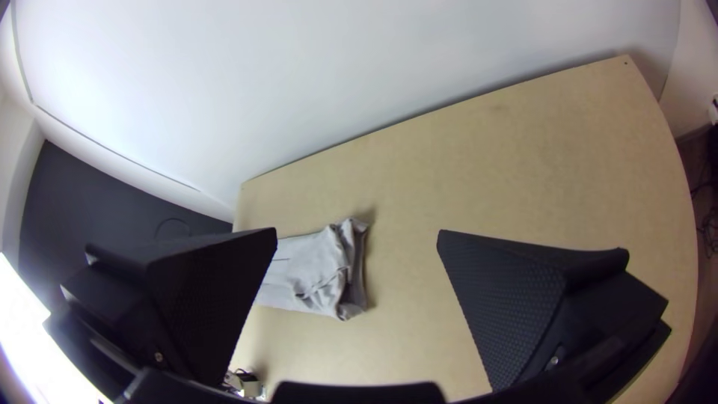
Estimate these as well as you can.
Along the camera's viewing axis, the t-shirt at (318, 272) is 0.486 m out.
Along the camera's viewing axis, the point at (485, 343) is 0.064 m out.
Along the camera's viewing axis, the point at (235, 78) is 0.464 m out.
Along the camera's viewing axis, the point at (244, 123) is 0.607 m out.
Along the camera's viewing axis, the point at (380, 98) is 0.510 m out.
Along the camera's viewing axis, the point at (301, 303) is 0.477 m out.
